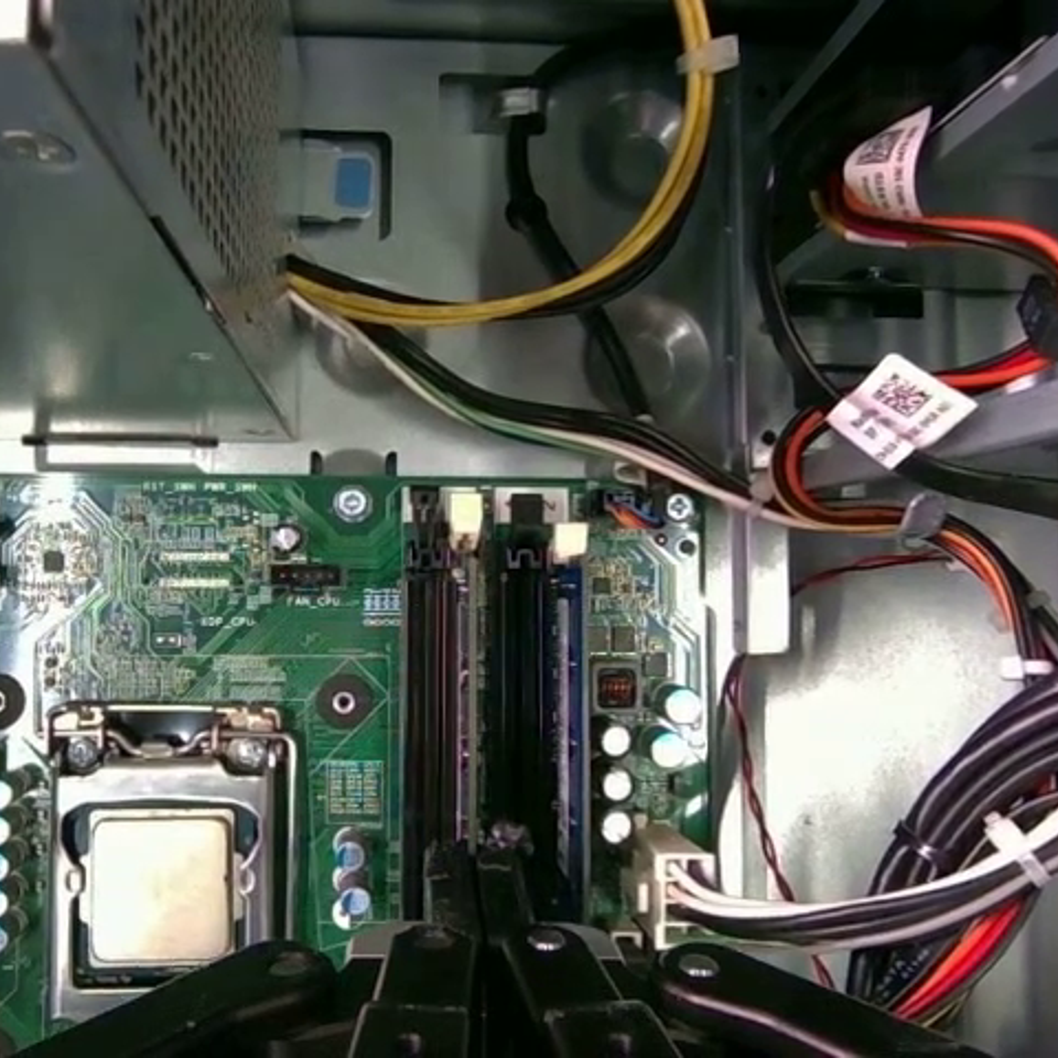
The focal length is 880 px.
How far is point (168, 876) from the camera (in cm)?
18.3
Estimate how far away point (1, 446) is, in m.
0.198
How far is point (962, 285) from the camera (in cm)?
20.1
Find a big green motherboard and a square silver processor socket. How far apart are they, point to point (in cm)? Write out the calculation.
Big green motherboard: at (65, 737), depth ≈ 18.6 cm
Square silver processor socket: at (159, 887), depth ≈ 18.2 cm
Gap in the image plane ≈ 3.7 cm
Depth gap = 18.6 - 18.2 = 0.4 cm
Distance = sqrt(gap in the image plane^2 + depth gap^2) = sqrt(3.7^2 + 0.4^2) = 3.7 cm
